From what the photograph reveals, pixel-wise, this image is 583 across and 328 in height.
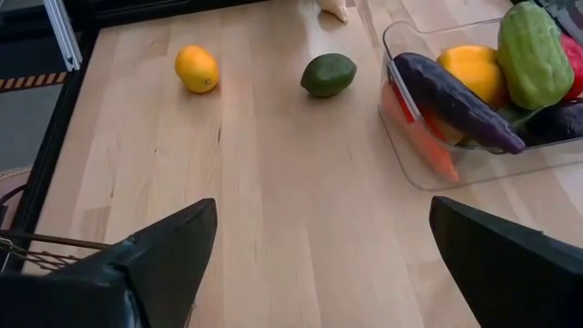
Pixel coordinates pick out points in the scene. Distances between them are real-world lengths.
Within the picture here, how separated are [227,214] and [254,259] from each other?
62 millimetres

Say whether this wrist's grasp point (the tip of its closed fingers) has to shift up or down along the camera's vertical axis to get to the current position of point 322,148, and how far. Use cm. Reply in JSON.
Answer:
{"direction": "up", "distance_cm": 4.1}

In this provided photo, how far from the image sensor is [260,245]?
0.32m

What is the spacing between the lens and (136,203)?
0.36 m

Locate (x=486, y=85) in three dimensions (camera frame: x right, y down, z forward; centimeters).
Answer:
(21.1, -8.7, 31.5)

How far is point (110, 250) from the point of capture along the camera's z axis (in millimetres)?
69

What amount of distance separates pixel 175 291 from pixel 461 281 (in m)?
0.08

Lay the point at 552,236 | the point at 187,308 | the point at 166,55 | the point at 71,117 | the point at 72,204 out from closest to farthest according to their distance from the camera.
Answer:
the point at 187,308 < the point at 552,236 < the point at 72,204 < the point at 71,117 < the point at 166,55

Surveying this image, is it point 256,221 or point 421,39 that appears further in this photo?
point 421,39

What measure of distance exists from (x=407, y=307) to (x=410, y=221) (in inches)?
3.38

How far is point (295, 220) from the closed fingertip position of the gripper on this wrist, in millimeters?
226

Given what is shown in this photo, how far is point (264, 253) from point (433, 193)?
199 millimetres

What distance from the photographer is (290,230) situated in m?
0.33

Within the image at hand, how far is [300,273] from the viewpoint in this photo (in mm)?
302

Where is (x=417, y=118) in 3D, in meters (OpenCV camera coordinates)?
(0.117, -0.043, 0.270)

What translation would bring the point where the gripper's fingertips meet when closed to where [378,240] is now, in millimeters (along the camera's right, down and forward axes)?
(83, 60, 203)

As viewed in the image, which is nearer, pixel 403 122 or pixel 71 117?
pixel 403 122

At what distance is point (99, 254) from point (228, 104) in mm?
378

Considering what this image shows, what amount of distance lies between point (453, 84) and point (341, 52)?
208 millimetres

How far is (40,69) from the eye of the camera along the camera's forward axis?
50.6 centimetres

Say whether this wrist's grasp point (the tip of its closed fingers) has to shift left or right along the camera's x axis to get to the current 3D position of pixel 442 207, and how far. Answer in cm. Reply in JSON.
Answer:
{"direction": "right", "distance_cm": 4.0}

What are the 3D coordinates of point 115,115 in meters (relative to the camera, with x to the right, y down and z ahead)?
(-0.261, -0.076, 0.438)

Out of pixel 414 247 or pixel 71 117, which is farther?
pixel 71 117

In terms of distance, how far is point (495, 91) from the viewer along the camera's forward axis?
0.32 metres

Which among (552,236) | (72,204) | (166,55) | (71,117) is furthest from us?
(166,55)

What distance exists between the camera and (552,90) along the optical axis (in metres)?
0.28

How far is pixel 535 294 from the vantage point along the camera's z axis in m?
0.07
